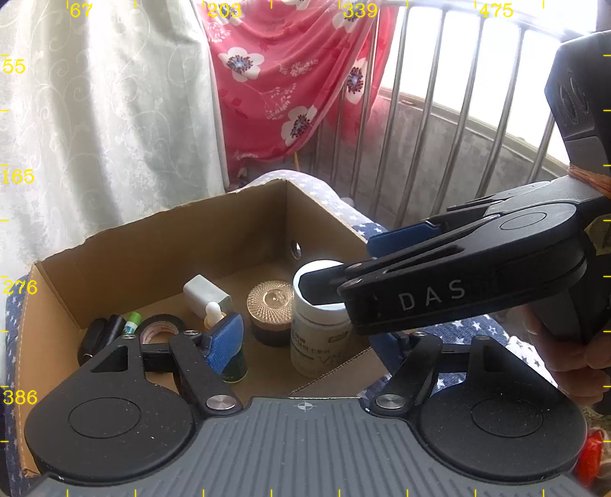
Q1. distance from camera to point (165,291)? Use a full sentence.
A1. From the look of it, point (165,291) is 12.0 inches from the camera.

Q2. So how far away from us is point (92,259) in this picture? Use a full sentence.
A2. Measured from the camera, point (92,259) is 9.0 inches away.

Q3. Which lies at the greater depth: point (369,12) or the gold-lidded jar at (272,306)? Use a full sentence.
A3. Depth comparison of point (369,12) and the gold-lidded jar at (272,306): the farther is point (369,12).

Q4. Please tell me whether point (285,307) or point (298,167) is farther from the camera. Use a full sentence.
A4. Between point (285,307) and point (298,167), the greater distance from the camera belongs to point (298,167).

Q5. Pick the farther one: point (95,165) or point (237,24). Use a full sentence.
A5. Of point (95,165) and point (237,24), the one with the larger depth is point (237,24).

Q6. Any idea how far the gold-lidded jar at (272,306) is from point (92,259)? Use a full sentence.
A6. The actual distance between the gold-lidded jar at (272,306) and point (92,259) is close to 7.6 inches.

